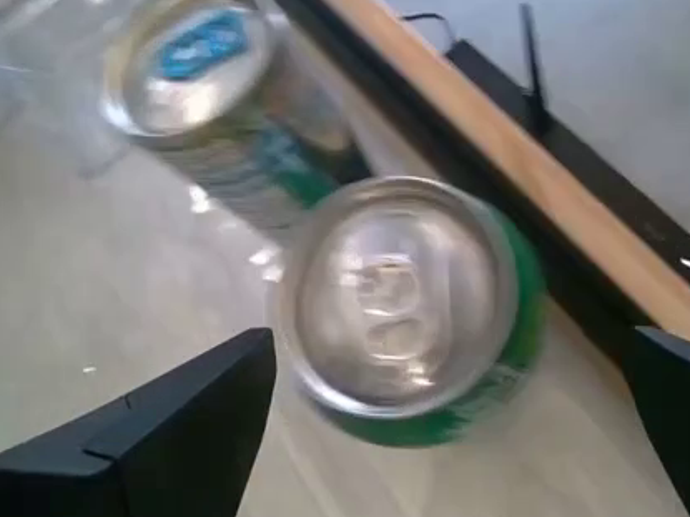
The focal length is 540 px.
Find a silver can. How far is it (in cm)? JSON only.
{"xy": [213, 97], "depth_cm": 13.3}
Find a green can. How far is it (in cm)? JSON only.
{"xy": [408, 323], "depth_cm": 11.4}
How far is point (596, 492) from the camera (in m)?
0.206
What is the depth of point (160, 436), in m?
0.066
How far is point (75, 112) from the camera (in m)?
0.340
